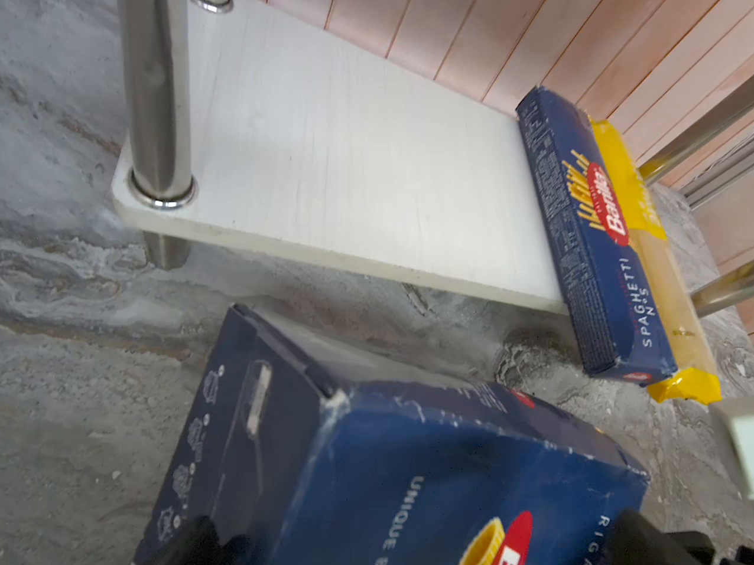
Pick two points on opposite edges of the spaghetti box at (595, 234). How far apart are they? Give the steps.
True size ≈ 6.1 cm
Endpoints: (551, 249), (625, 225)
Size in the image = √((625 − 551)² + (249 − 225)²) = 78 px
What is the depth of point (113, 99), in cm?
28.3
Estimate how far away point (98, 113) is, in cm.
27.4
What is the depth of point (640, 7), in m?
0.478
